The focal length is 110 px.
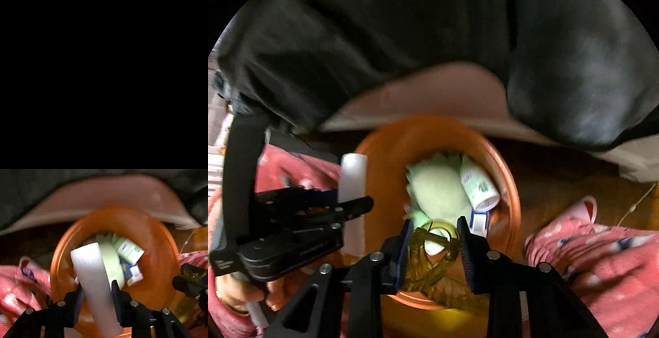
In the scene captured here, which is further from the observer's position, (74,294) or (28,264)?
(28,264)

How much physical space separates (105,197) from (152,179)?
0.337 ft

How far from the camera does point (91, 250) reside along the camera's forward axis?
0.326ft

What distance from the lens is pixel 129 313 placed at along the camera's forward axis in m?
0.067

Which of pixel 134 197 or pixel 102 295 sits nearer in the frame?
pixel 102 295

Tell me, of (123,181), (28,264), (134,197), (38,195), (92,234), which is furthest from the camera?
(28,264)

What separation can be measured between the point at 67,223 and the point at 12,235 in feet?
0.825

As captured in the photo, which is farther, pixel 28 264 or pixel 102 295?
pixel 28 264

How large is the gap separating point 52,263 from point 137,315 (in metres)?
0.114

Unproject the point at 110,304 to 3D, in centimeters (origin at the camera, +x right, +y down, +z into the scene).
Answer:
(0.7, 5.4, 10.6)

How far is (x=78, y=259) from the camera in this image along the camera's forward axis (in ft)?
0.306

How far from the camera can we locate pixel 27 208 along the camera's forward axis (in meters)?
0.070

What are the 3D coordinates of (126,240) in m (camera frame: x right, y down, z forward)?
(0.055, -0.033, 0.263)

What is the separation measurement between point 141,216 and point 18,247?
1.458ft

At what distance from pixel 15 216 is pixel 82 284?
89mm

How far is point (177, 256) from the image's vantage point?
171 mm

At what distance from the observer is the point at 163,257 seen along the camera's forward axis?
20.8 centimetres

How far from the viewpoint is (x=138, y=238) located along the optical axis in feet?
0.795

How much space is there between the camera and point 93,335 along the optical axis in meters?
0.139

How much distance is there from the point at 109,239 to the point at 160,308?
20.6 centimetres

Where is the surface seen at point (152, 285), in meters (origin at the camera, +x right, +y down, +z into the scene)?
(0.125, 0.078, 0.244)

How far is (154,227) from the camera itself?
173mm

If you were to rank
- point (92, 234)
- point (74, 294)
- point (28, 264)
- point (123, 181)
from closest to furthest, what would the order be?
point (74, 294) → point (123, 181) → point (92, 234) → point (28, 264)
